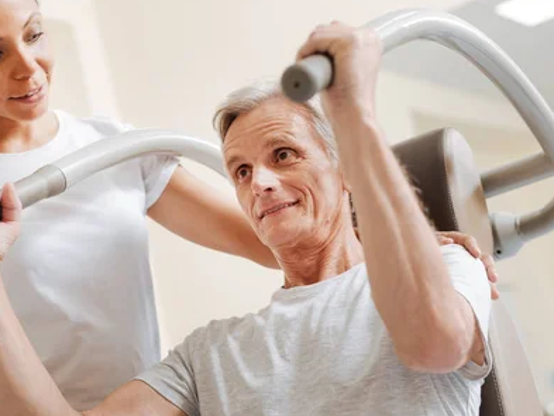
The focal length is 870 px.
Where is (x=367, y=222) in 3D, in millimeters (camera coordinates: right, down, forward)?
(101, 16, 987)

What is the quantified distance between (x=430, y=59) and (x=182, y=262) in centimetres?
149

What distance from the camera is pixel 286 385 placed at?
4.11ft

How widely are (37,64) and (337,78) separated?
64 cm

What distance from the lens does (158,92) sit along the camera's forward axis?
4.40 m

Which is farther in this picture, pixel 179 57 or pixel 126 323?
pixel 179 57

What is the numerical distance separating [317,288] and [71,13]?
11.1ft

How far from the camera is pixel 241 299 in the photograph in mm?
4000

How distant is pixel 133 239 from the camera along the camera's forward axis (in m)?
1.53

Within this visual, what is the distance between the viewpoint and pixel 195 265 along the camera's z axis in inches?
163

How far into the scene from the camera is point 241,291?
399 cm

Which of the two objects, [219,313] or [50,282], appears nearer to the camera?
[50,282]

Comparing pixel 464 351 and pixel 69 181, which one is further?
pixel 69 181

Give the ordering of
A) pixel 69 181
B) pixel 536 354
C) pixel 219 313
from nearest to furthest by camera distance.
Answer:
pixel 69 181 < pixel 219 313 < pixel 536 354

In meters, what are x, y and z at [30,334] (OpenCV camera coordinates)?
(-0.41, 0.21, 1.44)

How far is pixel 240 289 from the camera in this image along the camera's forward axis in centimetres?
400

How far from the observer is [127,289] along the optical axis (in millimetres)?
1512

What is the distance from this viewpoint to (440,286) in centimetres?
102

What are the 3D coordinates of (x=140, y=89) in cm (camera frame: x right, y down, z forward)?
(-70, -60, 445)

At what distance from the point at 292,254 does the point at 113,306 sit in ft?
1.09

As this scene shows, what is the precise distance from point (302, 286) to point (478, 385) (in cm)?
31

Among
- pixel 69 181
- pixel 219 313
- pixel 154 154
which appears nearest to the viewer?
pixel 69 181

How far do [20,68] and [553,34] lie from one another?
2.74 m
